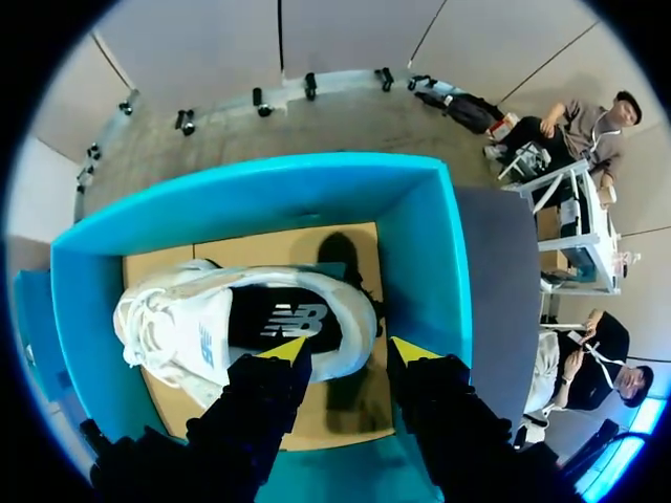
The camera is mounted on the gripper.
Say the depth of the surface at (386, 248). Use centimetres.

21.6 centimetres

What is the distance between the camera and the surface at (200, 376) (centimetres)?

10.6 centimetres

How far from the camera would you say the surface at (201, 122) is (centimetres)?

94.5 centimetres

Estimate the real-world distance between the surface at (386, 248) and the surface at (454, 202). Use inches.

4.3 inches

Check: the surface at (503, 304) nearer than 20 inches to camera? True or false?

true

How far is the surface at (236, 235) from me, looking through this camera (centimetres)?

20.8 centimetres

